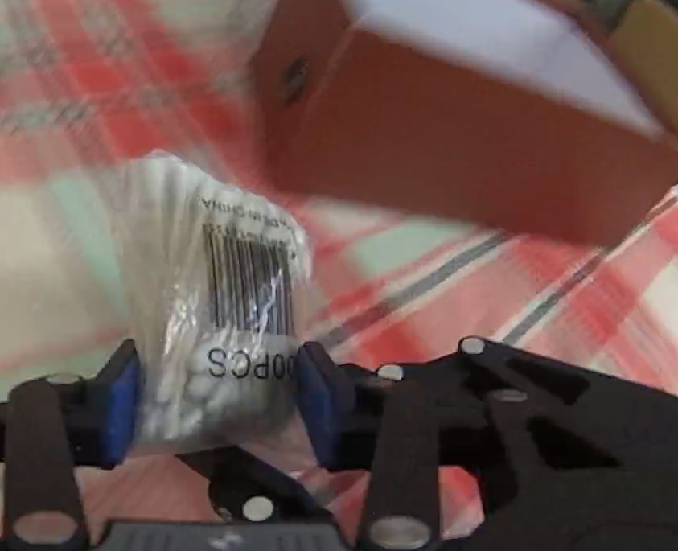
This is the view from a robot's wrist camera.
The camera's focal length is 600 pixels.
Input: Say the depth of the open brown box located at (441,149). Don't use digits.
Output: twenty-eight centimetres
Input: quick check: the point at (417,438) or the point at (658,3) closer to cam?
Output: the point at (417,438)
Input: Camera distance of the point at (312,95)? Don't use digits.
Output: twenty-five centimetres
